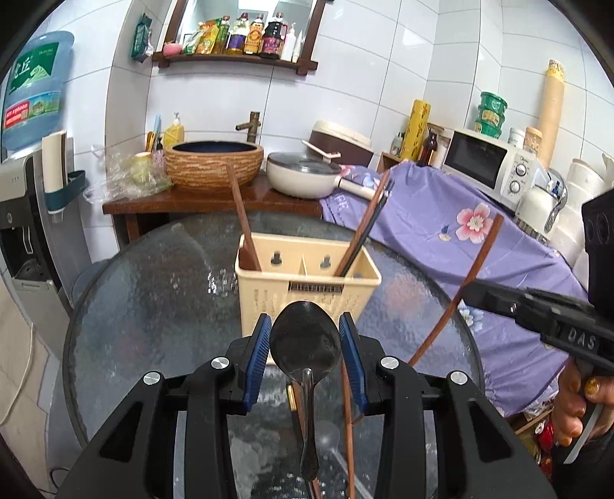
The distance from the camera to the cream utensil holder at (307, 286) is 0.218 metres.
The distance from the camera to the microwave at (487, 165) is 0.697 metres.
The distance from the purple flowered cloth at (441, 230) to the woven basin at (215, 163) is 0.830 metres.
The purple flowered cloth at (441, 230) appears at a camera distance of 0.784 metres.
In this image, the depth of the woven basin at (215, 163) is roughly 0.656 metres.
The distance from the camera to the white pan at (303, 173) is 0.742 metres.
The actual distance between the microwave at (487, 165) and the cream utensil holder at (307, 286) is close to 0.973 metres.
